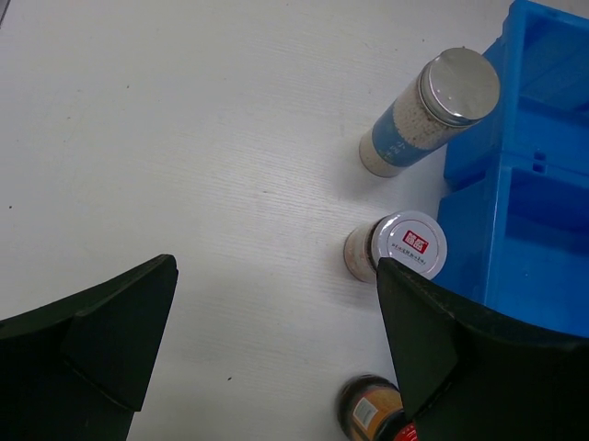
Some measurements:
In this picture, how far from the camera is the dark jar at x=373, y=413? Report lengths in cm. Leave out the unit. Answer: 28.4
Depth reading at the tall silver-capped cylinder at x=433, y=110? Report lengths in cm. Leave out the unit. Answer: 26.3
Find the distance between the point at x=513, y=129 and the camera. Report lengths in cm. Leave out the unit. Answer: 30.2
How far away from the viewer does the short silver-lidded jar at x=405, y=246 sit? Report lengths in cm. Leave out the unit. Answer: 29.1
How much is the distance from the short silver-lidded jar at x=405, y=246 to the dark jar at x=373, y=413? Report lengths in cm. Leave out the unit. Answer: 13.5
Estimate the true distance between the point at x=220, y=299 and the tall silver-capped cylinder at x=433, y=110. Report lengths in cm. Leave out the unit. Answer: 25.3
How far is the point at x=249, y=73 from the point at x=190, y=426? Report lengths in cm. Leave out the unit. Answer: 36.6
